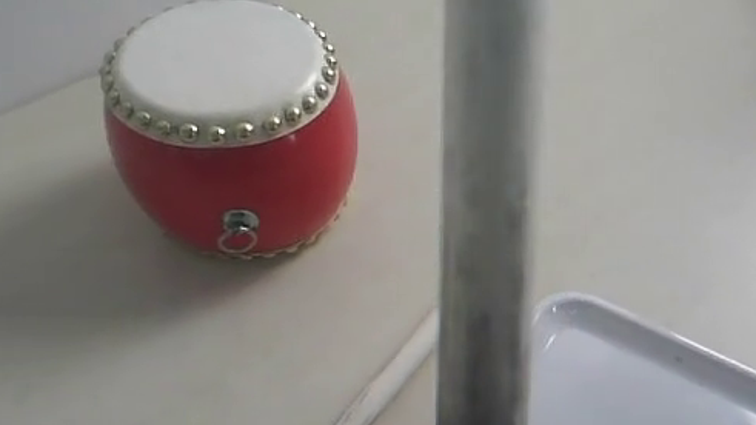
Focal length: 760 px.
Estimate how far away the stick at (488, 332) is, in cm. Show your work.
Real size ≈ 1.2 cm
Edge pixels: (438, 331), (525, 333)
Size in the image = √((525 − 438)² + (333 − 331)²) = 87 px
Distance = focal length × real size / size in the image = 760 × 1.2 / 87 = 10.5 cm
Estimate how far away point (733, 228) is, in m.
0.507
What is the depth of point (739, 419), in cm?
41.7
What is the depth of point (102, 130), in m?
0.521
